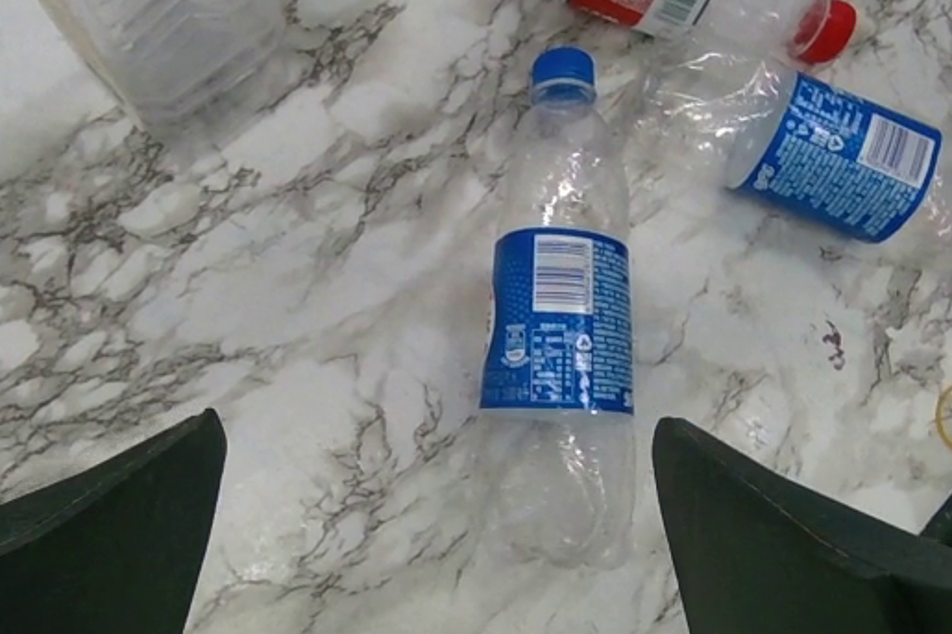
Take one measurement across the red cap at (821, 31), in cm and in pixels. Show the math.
True size ≈ 2.6 cm
Endpoints: (802, 21), (846, 45)
Size in the image = √((846 − 802)² + (45 − 21)²) = 50 px
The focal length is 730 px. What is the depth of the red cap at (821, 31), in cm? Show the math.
Depth = focal length × true size / size in the image = 730 × 2.6 / 50 = 38.0 cm
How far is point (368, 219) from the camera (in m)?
0.358
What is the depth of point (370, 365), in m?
0.341
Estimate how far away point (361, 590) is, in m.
0.318
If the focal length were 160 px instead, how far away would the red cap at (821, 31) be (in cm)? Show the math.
Depth = focal length × true size / size in the image = 160 × 2.6 / 50 = 8.3 cm
